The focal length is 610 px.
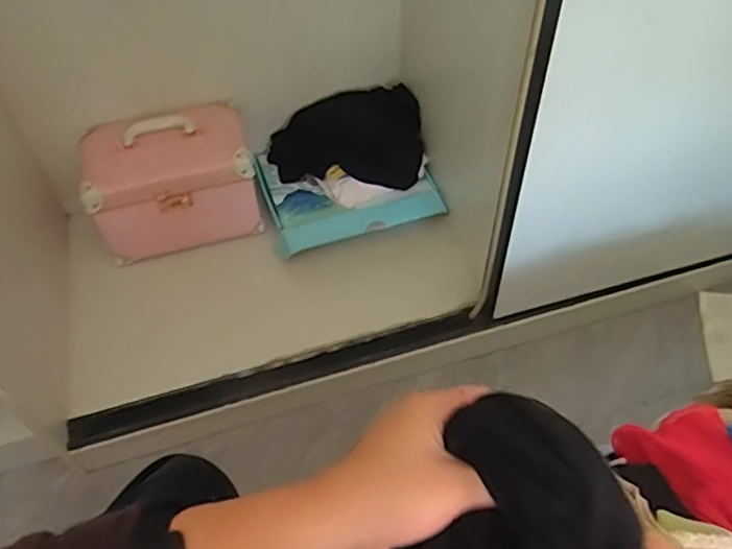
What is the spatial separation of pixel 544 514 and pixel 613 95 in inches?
34.34

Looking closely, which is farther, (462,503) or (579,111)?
(579,111)

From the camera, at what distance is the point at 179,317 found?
1282 millimetres

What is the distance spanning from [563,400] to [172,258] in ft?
2.723

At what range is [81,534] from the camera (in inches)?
11.82

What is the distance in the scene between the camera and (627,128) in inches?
39.72

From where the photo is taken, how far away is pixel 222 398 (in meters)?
1.089

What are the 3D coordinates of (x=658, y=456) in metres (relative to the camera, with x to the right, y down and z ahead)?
(0.279, 0.174, 0.583)

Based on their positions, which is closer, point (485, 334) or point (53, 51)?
point (53, 51)

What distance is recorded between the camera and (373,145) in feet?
4.334

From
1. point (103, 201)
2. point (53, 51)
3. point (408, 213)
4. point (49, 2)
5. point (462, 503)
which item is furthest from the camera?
point (408, 213)

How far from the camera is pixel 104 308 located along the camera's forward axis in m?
1.251

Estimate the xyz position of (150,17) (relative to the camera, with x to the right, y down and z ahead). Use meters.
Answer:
(-0.372, -0.445, 1.054)

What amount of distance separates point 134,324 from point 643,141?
40.62 inches

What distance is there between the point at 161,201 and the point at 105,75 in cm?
24.4

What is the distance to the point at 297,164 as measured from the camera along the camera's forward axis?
4.386 ft

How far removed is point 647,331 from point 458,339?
0.394 m

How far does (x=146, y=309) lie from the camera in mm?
1271

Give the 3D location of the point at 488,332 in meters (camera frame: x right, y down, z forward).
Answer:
(0.234, 0.111, 1.167)

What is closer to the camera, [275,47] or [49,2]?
[49,2]

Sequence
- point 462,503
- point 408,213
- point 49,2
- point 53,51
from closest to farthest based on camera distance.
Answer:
1. point 462,503
2. point 49,2
3. point 53,51
4. point 408,213

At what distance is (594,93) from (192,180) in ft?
2.384

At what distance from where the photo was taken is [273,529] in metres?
0.293
